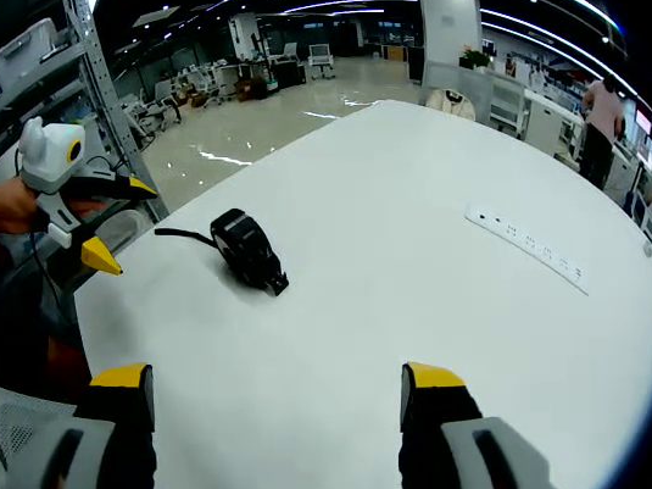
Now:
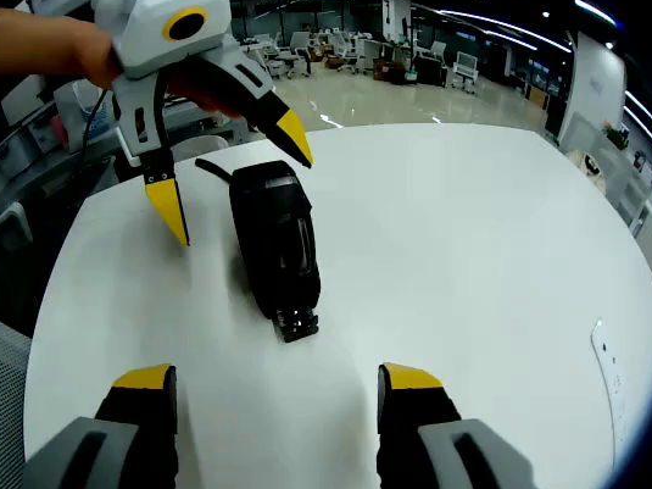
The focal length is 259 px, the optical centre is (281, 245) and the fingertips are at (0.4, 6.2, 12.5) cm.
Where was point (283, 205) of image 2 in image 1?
[247, 228]
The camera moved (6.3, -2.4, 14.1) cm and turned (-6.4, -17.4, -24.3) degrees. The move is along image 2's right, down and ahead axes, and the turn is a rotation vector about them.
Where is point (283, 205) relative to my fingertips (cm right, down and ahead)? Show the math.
Match in image 1: (247, 228)
Lens distortion: small
With the camera's turn undone = (247, 228) rotated by (6.4, 17.4, 24.3) degrees = (341, 203)
Shift in x = 341 - 283 = 58 px
Pixels from centre = 341 - 281 = 60 px
Depth = (focal length * move right - pixels from centre * move ahead) / shift = (259 * 6.3 - 60 * 14.1) / 58 = (1631.7 - 846) / 58 = 785.7 / 58 = 13.5 cm
Right of the camera = (x - centre x) * depth / focal length = (283 - 281) * 13.5 / 259 = 0.1 cm
Down from the camera = (y - centre y) * depth / focal length = (205 - 245) * 13.5 / 259 = -2.1 cm
From the fingertips = (right, down, depth) - fingertips = (0.1, -2.1, 13.5) - (0.4, 6.2, 12.5) = (-0.3, -8.3, 1.0) cm
Would the fingertips close on that exact spot? no
